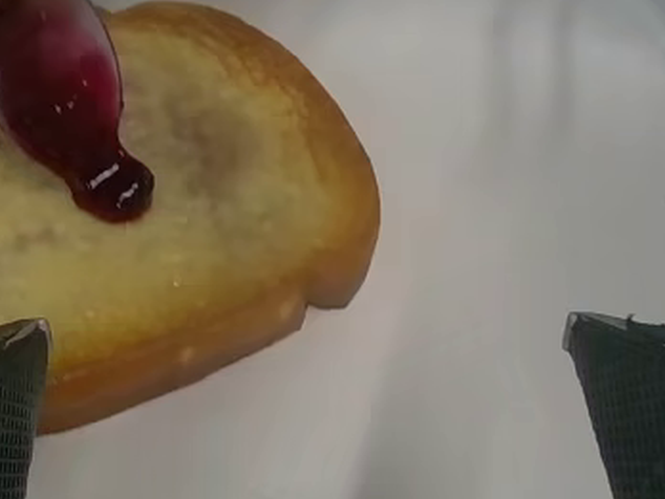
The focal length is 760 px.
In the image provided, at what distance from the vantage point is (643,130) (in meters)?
0.258

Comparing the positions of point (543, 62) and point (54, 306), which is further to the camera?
point (543, 62)

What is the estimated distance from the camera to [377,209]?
7.29 inches

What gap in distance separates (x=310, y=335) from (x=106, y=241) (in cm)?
5.4

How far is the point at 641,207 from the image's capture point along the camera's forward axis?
0.236 m

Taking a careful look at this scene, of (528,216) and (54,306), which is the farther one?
(528,216)

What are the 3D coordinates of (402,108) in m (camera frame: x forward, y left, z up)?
(0.236, -0.021, 0.043)

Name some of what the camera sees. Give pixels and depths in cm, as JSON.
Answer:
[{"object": "dark red jam", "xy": [111, 182], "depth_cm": 16.3}]

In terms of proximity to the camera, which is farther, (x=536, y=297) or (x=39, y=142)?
(x=536, y=297)

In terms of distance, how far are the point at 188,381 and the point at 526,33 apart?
0.600 ft

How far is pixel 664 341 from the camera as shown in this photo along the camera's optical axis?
8.6cm

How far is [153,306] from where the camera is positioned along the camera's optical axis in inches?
5.97

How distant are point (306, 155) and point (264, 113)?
0.016 m

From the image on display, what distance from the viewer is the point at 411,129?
0.232m

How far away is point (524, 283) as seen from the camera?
207 millimetres

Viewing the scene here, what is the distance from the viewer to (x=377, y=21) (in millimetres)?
258

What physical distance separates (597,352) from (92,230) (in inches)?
4.14

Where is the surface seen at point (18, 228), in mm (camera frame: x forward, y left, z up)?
(155, 67, 5)
